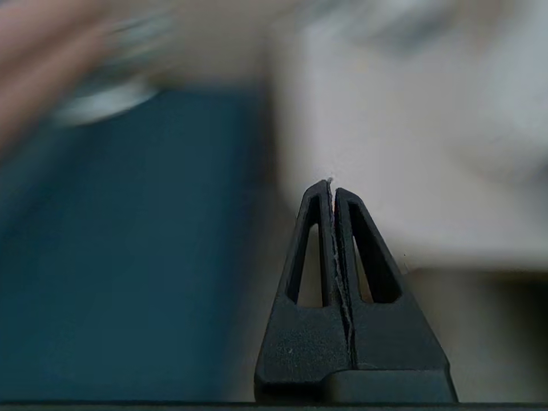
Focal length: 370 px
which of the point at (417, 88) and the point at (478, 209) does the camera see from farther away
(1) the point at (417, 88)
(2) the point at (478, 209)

(1) the point at (417, 88)

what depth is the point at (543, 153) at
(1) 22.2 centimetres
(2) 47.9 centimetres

(2) 47.9 centimetres

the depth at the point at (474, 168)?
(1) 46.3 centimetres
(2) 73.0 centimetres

(1) 46.3 centimetres

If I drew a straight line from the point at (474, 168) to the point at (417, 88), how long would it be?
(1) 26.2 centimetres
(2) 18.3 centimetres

(1) 26.2 centimetres

